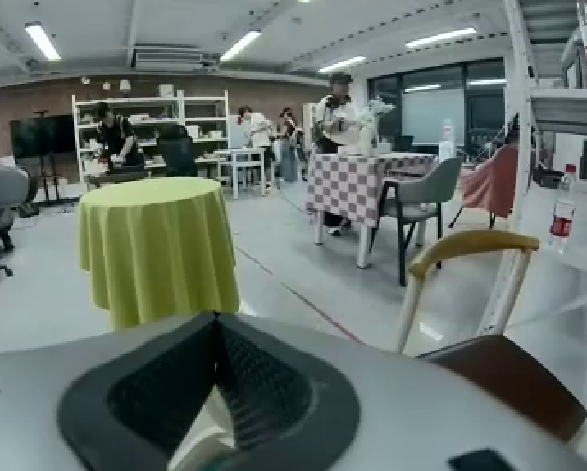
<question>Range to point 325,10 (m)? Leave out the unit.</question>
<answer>2.877</answer>
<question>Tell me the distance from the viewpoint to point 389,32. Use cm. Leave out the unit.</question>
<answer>336.6</answer>
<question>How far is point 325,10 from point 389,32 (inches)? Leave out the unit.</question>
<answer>48.4</answer>
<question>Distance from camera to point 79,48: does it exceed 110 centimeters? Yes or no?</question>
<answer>Yes.</answer>
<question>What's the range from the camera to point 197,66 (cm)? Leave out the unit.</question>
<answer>376.3</answer>
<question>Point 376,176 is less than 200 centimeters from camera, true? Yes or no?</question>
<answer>Yes.</answer>
